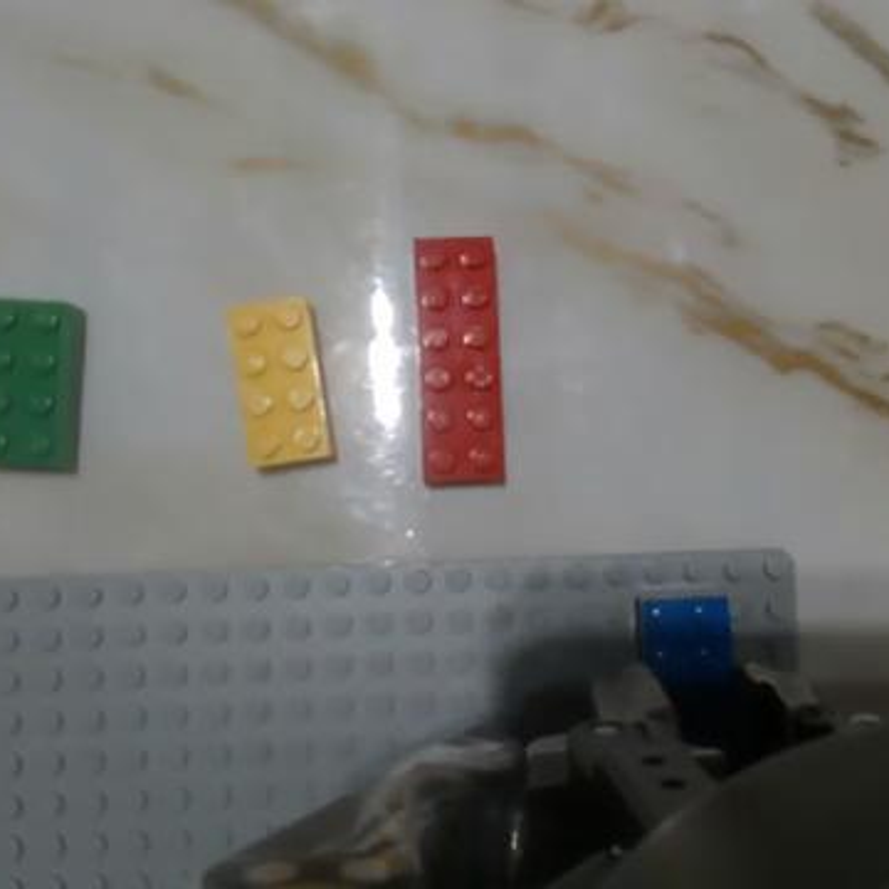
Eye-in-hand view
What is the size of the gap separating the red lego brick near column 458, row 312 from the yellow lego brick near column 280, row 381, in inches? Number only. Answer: 0.7
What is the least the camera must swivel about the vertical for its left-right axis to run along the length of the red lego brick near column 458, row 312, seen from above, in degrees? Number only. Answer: 88
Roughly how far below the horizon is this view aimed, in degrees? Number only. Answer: 86
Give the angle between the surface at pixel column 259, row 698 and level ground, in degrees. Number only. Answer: 1
